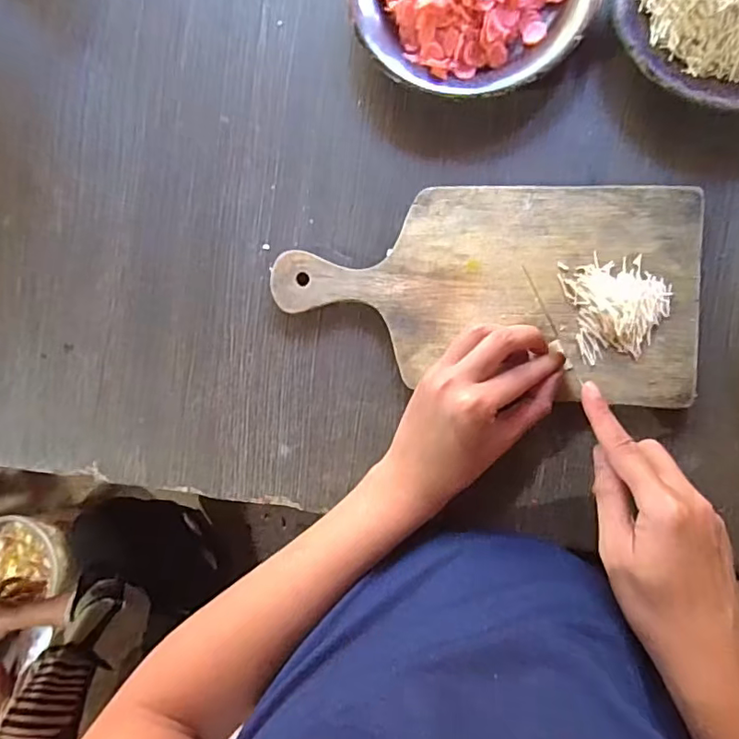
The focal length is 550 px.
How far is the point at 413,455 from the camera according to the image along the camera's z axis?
0.380 meters

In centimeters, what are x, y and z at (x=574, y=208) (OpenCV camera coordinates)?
(15.2, -11.9, 39.9)

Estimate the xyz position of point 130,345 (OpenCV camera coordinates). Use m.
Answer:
(-0.211, -0.021, 0.491)

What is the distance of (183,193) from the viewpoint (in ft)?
1.578

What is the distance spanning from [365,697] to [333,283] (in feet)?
0.939

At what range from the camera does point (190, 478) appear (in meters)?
0.473

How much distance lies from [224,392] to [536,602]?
29.3 centimetres

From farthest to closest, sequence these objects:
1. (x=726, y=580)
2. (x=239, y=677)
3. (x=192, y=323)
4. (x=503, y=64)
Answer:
1. (x=192, y=323)
2. (x=503, y=64)
3. (x=239, y=677)
4. (x=726, y=580)

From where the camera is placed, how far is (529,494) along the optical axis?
1.360 feet

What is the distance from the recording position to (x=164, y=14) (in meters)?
0.487

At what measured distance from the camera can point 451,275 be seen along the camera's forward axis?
1.378 feet

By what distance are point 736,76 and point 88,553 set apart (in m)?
1.309

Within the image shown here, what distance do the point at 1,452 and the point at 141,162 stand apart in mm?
292

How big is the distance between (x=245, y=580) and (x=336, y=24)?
44.5 cm

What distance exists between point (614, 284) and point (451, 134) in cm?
17.1

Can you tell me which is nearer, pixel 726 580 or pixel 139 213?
pixel 726 580

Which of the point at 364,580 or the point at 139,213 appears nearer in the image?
the point at 364,580

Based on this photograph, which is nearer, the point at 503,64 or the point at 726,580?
the point at 726,580

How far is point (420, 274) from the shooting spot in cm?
42.4

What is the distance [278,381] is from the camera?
0.460 m

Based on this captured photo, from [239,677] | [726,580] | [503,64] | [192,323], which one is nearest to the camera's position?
[726,580]

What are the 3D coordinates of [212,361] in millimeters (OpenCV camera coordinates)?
(-134, -6, 472)

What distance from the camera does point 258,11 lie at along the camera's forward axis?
468 millimetres
